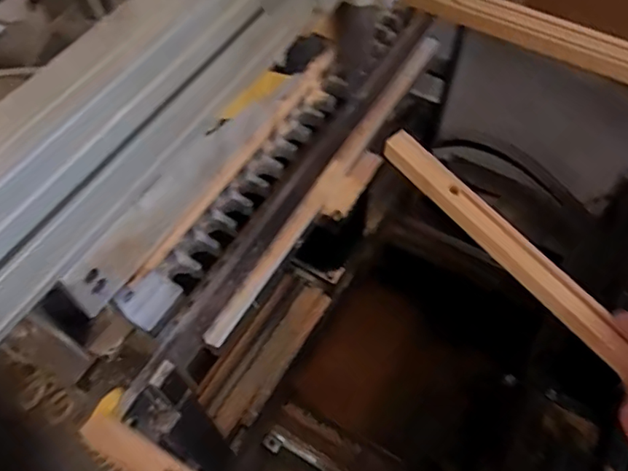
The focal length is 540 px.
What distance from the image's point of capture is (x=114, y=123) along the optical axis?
0.363 meters

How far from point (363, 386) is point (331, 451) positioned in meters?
0.801

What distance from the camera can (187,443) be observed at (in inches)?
36.76

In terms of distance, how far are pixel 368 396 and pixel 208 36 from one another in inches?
65.64

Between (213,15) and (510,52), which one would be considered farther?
(510,52)

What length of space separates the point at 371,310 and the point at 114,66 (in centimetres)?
166.6

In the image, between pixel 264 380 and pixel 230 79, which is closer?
pixel 230 79

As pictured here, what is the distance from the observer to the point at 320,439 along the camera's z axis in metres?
1.141

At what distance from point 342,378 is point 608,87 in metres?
1.370

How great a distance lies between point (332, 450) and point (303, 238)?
0.566m

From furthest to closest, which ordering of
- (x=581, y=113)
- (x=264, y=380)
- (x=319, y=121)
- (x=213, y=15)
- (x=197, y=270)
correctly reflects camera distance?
(x=581, y=113) > (x=264, y=380) > (x=319, y=121) > (x=197, y=270) > (x=213, y=15)

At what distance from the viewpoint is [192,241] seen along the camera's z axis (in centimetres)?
59.3

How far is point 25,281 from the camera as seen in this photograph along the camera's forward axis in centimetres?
34.9

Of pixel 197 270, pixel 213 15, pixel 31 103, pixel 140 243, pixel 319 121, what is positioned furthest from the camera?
pixel 319 121

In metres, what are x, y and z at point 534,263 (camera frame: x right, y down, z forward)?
(0.202, 0.026, 0.494)

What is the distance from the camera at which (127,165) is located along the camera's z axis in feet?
1.288

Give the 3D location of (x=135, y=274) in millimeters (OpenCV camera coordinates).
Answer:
(-156, 34, 473)

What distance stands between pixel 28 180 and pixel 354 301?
1.688m

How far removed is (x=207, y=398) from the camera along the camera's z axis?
957mm

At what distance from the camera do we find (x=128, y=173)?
15.62 inches

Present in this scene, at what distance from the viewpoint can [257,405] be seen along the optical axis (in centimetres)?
97.2

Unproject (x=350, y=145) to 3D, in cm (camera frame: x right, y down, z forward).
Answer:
(5.8, -14.3, 85.7)

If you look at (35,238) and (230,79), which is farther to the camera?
(230,79)
